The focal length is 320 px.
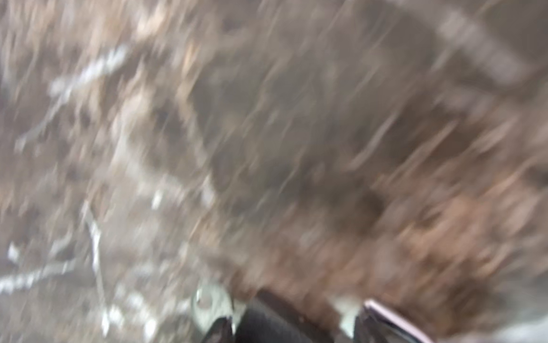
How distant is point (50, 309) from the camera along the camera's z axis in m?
0.16

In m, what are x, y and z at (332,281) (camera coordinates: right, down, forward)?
(0.018, 0.030, 0.094)

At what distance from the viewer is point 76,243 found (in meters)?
0.14

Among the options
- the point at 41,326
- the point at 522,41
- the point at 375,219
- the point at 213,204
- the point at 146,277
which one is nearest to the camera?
the point at 522,41

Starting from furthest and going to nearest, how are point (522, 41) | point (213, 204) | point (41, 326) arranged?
point (41, 326) → point (213, 204) → point (522, 41)

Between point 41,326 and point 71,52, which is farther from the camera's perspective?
point 41,326

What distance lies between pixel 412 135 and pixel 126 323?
0.13 metres

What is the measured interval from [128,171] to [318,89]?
0.252 feet

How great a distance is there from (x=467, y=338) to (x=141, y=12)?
130 mm

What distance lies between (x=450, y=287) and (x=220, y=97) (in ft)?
0.26

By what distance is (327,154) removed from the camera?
87 mm

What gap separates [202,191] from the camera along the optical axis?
0.11 metres

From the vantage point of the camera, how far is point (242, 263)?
107mm

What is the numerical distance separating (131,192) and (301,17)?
0.08m

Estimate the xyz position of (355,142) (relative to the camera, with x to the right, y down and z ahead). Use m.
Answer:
(0.022, -0.007, 0.083)

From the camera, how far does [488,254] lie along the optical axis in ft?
0.25

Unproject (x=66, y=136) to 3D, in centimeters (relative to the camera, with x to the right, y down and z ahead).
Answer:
(-8.2, -1.4, 13.1)

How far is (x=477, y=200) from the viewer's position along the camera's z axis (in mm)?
74

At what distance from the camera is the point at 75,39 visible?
0.12 m

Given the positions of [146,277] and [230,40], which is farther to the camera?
[146,277]

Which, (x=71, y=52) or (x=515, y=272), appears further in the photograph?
(x=71, y=52)

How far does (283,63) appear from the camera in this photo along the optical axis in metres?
0.09

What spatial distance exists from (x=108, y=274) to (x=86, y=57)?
80mm
